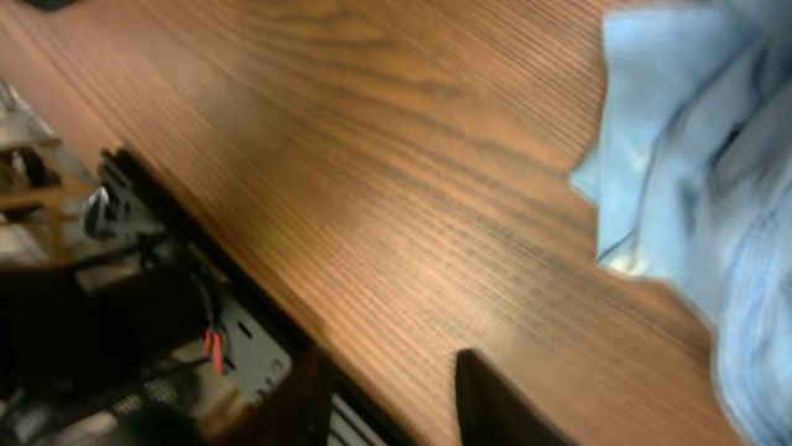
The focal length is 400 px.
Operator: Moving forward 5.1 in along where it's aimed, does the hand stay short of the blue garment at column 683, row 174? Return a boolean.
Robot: false
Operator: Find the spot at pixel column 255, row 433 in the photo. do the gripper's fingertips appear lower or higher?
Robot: higher
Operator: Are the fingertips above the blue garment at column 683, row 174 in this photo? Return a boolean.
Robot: false
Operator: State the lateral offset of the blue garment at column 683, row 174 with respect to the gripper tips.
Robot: right 12.2 cm
